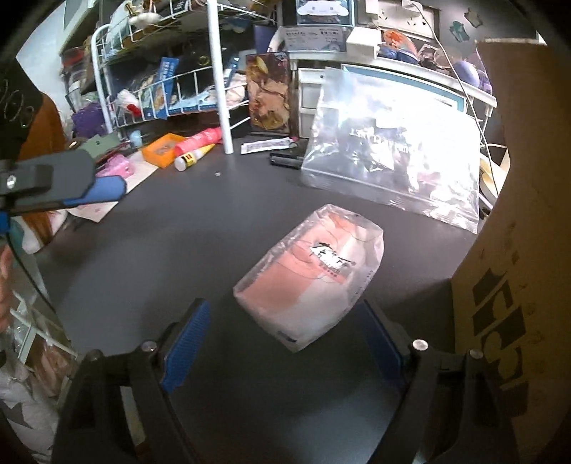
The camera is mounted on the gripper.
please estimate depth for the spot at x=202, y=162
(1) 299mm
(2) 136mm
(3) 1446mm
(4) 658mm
1
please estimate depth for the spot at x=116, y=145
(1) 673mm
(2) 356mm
2
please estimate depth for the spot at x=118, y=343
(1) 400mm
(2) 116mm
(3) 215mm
2
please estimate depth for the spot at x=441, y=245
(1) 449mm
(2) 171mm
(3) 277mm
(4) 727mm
2
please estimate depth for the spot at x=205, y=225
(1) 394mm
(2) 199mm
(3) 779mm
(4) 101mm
2
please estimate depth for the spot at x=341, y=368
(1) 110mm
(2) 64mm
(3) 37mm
1
